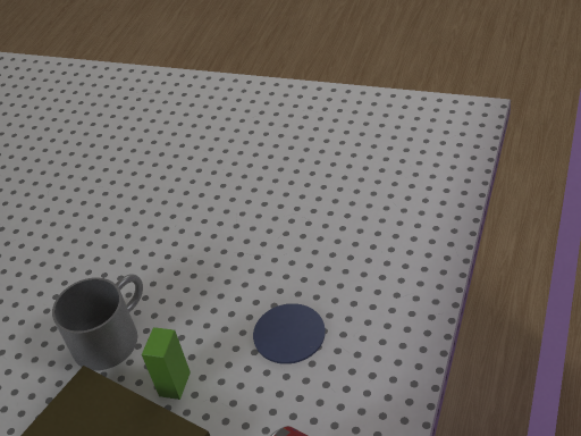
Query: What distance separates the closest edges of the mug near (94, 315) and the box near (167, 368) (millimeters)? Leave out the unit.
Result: 59
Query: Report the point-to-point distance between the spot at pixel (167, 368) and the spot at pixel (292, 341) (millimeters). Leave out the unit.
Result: 162
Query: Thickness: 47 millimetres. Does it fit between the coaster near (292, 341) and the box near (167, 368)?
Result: yes
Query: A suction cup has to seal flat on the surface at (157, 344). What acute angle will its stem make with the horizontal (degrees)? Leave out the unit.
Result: 90
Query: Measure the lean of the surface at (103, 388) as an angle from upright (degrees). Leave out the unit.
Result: 90
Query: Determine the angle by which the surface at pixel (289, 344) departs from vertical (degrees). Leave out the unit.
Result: 90
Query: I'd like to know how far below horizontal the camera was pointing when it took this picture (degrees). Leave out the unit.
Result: 45
